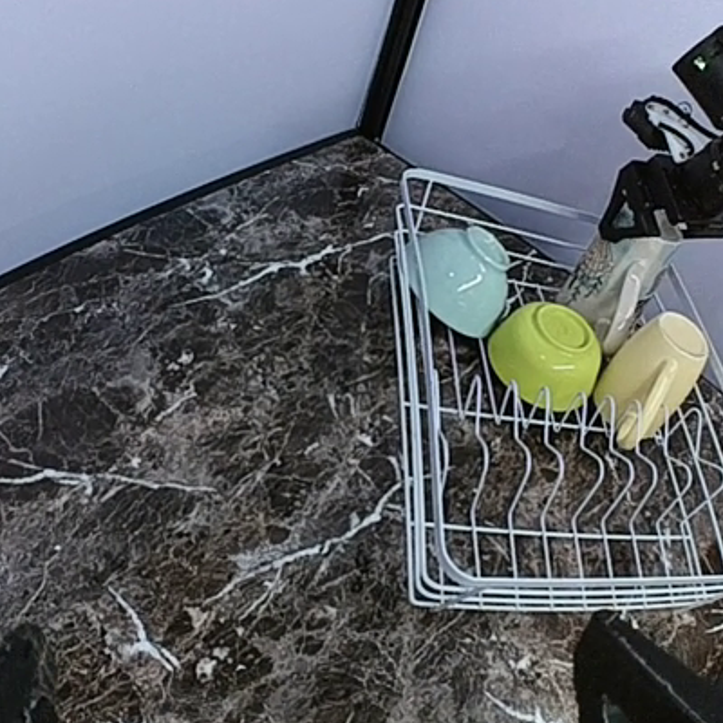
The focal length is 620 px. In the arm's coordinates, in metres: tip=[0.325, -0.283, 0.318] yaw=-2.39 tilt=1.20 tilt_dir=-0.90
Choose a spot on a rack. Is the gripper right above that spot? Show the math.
Rack: at (532, 516)
Going straight down, the gripper lands: below the picture
Offset right in the picture ~ 0.250 m
Offset up in the picture ~ 0.199 m
Picture right, in the arm's axes = (cos(yaw), sin(yaw)) = (cos(-2.39), sin(-2.39)) = (-0.731, -0.683)
Picture up, in the arm's axes = (-sin(yaw), cos(yaw)) = (0.683, -0.731)
Move = offset right * picture right + offset up * picture up = 0.250 * (-0.731, -0.683) + 0.199 * (0.683, -0.731) = (-0.047, -0.316) m
Goal = tip + move = (0.325, -0.283) + (-0.047, -0.316) = (0.278, -0.599) m
Distance to move = sqrt((-0.047)**2 + (-0.316)**2) = 0.319 m
Lined up (within 0.02 m)? 0.319 >= 0.02, so no
